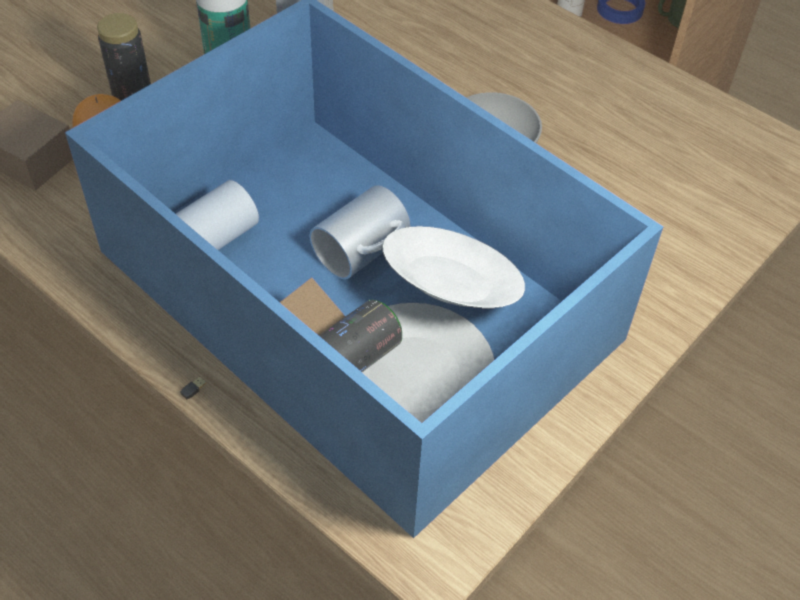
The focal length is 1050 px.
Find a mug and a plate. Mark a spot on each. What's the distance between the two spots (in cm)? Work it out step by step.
Mug: pixel (358, 231), depth ≈ 137.3 cm
Plate: pixel (453, 267), depth ≈ 136.4 cm
Offset across the image ≈ 13.3 cm
Depth offset = 137.3 − 136.4 = 0.9 cm
Straight-line distance = √(offset across the image² + depth offset²) = √(13.3² + 0.9²) = 13.3 cm
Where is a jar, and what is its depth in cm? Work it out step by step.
Location: (123, 55)
Opposite edges: (103, 60), (143, 51)
Apparent size = √((143 − 103)² + (60 − 51)²) = 41 px
Real size ≈ 5.9 cm
Depth = focal length × real size ÷ apparent size = 1050 × 5.9 ÷ 41 = 151.1 cm
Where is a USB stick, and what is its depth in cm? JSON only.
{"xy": [192, 388], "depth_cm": 129.8}
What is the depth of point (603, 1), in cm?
231.6
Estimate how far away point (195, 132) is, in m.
1.424
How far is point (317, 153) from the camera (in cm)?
156.9
